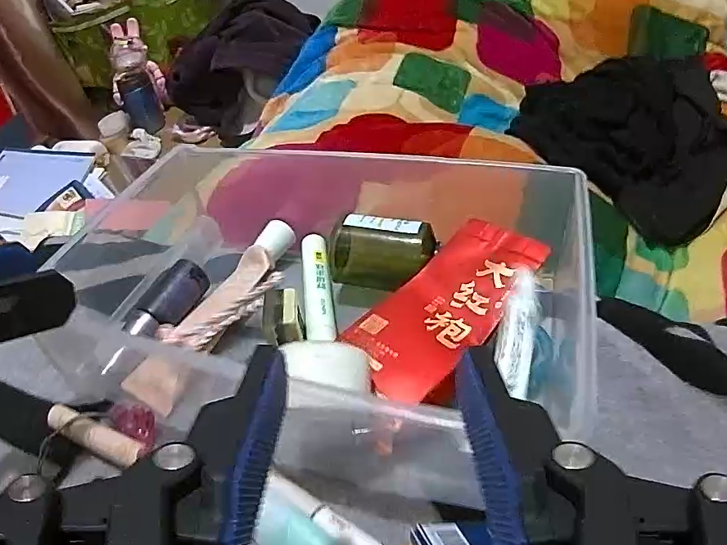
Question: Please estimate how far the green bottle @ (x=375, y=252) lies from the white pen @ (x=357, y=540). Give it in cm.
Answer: 15.0 cm

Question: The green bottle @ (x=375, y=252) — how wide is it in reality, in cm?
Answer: 3.9 cm

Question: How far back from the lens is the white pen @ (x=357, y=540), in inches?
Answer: 6.6 in

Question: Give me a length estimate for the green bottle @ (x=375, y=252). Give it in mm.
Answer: 57 mm

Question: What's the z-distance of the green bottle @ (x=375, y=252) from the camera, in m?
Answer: 0.272 m

